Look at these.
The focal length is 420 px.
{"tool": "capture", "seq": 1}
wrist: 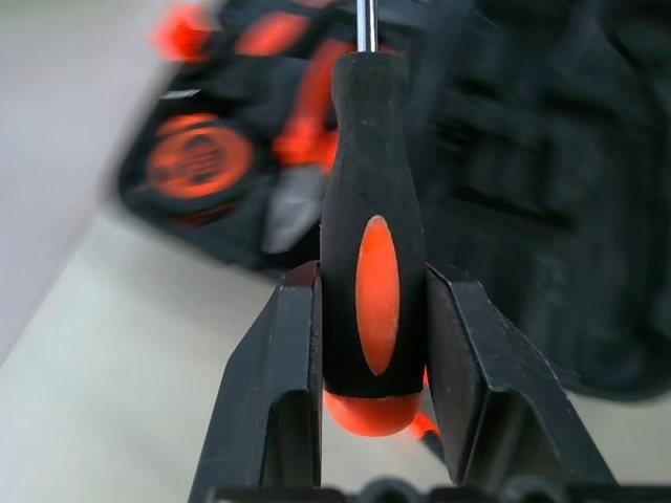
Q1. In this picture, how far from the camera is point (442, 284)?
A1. 0.077 m

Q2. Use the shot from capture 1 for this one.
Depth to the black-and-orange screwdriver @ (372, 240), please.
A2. 0.082 m

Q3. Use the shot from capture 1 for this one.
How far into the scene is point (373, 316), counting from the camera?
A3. 0.080 m

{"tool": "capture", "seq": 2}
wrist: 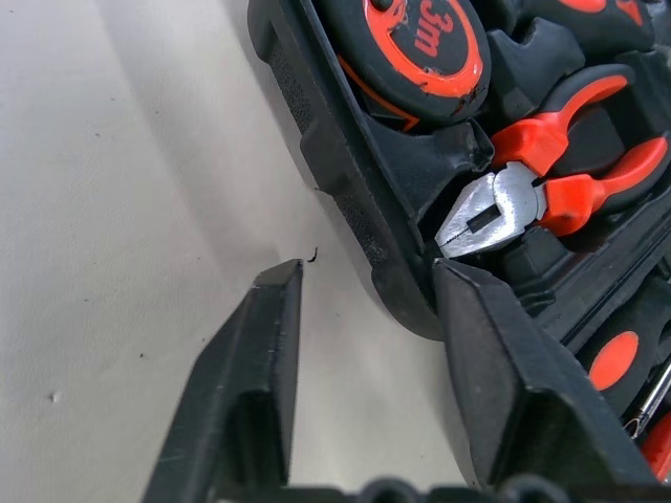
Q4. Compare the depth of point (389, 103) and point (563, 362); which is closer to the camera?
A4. point (563, 362)

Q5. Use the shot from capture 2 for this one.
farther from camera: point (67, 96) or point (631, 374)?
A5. point (631, 374)

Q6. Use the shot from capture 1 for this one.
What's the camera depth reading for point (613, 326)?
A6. 0.174 m

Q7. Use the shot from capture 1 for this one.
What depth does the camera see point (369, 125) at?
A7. 0.091 m

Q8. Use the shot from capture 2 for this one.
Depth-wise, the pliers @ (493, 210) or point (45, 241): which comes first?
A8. point (45, 241)

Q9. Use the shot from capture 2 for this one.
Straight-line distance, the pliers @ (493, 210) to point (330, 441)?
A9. 0.083 m

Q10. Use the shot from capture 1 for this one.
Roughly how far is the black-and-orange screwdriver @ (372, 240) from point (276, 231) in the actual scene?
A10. 0.120 m

